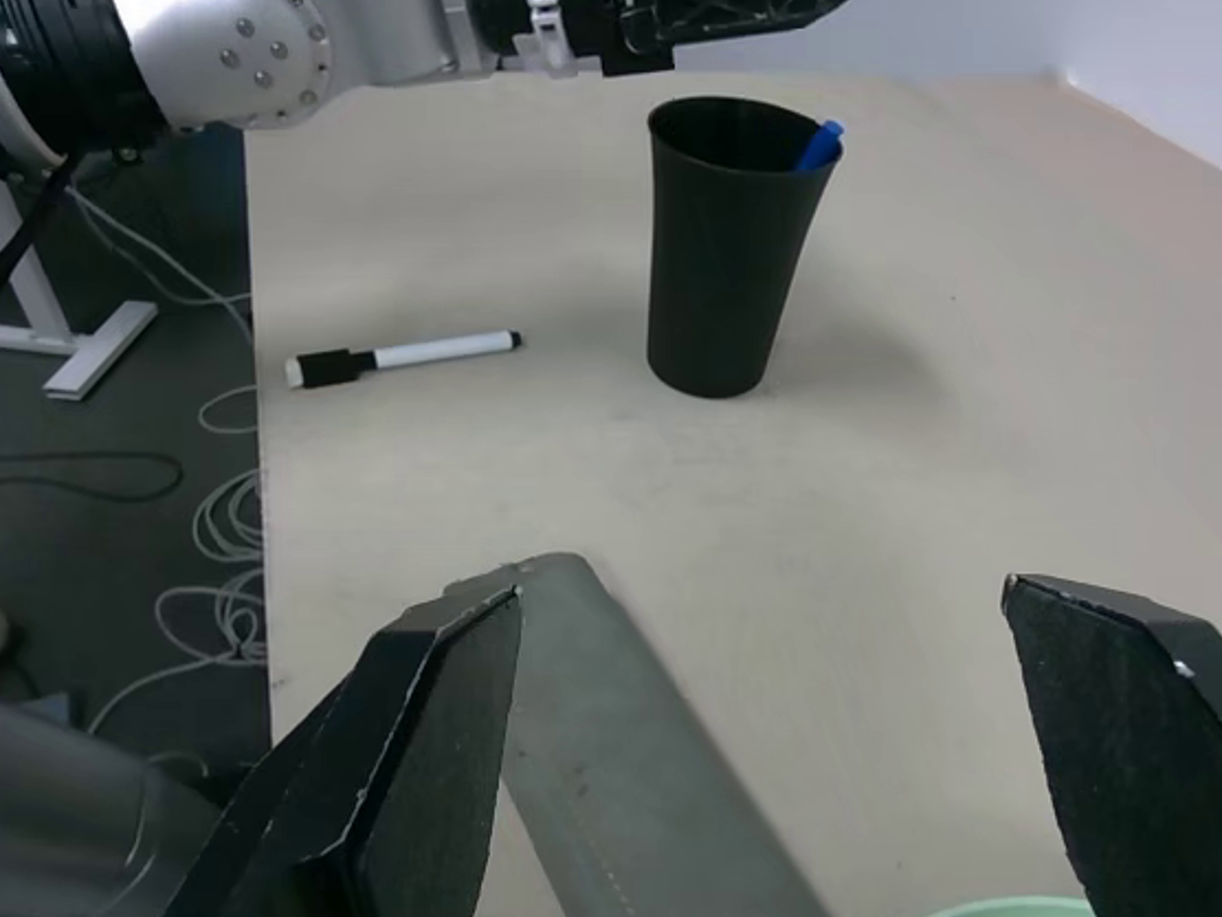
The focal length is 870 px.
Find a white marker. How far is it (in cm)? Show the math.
Location: (315, 368)
Edges: (286, 374), (521, 341)
Apparent size = √((521 − 286)² + (374 − 341)²) = 237 px
Real size ≈ 11.0 cm
Distance = focal length × real size / apparent size = 870 × 11.0 / 237 = 40.4 cm
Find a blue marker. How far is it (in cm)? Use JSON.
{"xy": [823, 148], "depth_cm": 36.6}
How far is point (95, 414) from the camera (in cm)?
129.4
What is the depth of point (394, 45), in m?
0.301
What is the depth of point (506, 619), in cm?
9.6
